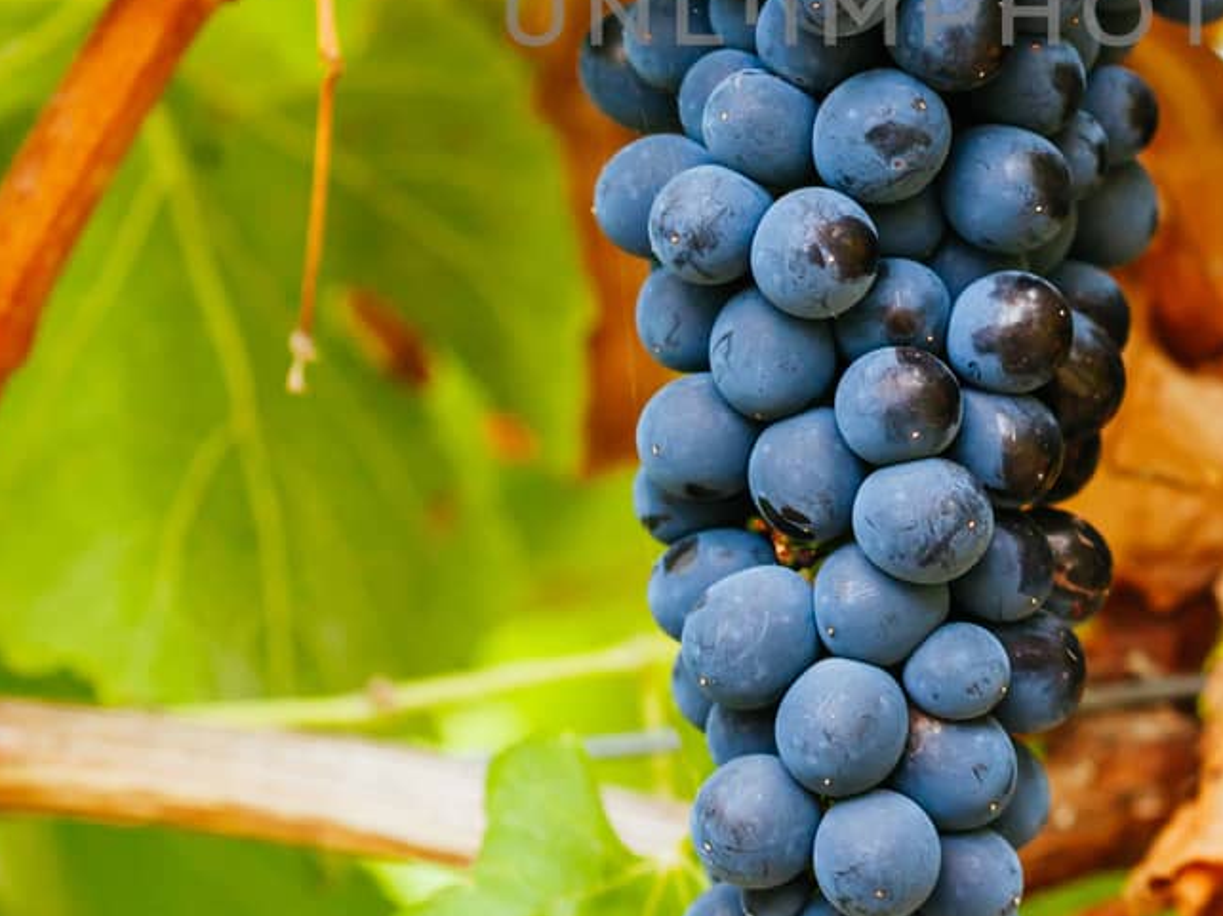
In this image, the depth of the grape leaf @ x=204, y=423 is roughly 521 mm.
